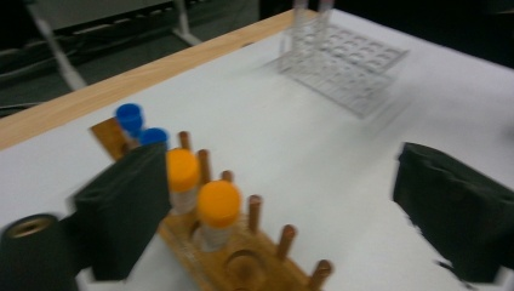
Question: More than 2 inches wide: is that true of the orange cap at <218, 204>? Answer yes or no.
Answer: no

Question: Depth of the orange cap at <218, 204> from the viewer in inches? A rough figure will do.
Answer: 5 inches from the camera.

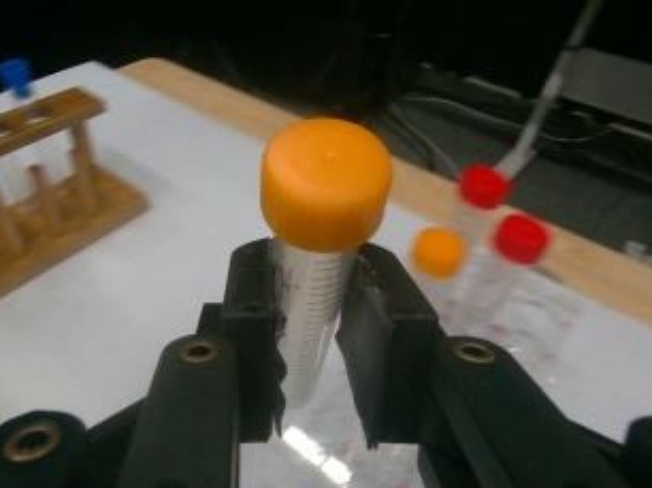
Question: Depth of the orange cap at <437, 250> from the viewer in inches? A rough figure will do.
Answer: 7 inches from the camera.

